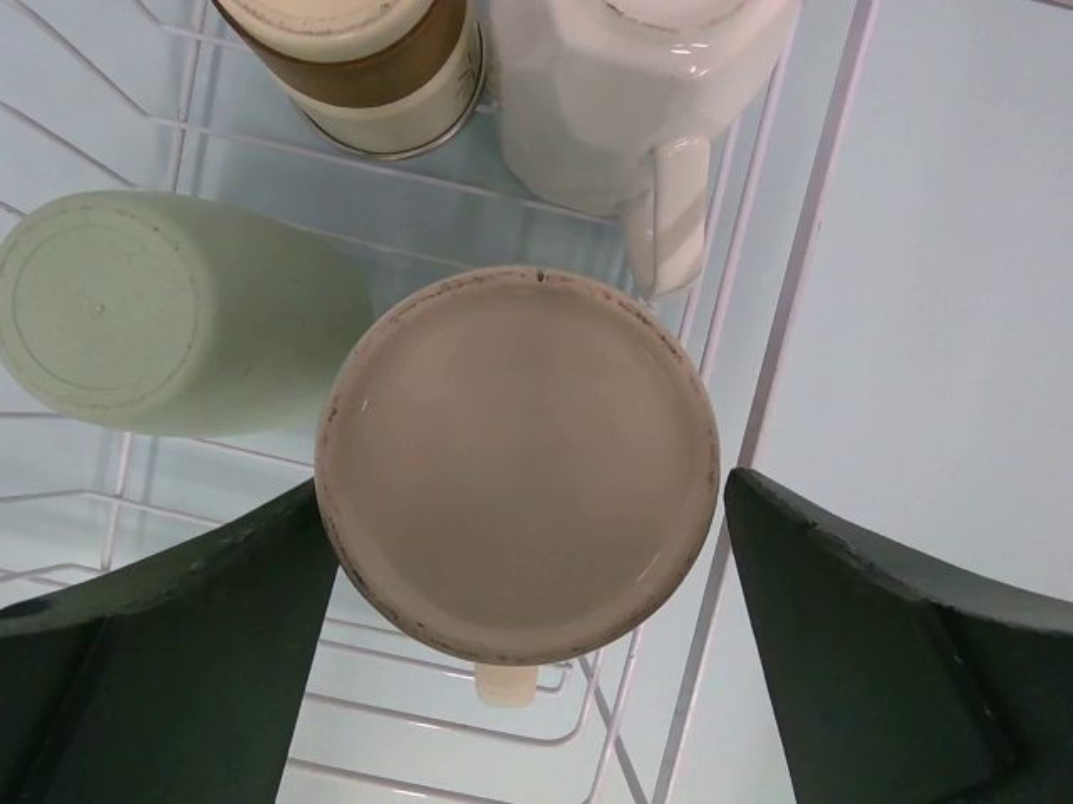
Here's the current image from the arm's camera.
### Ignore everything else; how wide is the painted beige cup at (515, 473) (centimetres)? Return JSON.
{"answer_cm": 7.4}

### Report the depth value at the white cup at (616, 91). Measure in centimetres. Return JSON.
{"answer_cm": 15.1}

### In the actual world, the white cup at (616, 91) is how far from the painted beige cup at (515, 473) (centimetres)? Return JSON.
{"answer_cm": 9.3}

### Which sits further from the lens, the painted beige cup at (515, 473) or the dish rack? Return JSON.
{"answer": "dish rack"}

